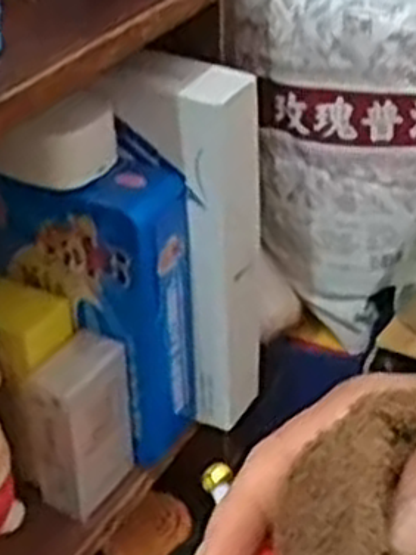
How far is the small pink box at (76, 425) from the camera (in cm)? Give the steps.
Edge pixels: (69, 341), (87, 519)
Actual size ≈ 10.3 cm
Size in pixels = √((87 − 69)² + (519 − 341)²) = 179 px
Focal length ≈ 1030 px
Depth = focal length × actual size / size in pixels = 1030 × 10.3 / 179 = 59.3 cm
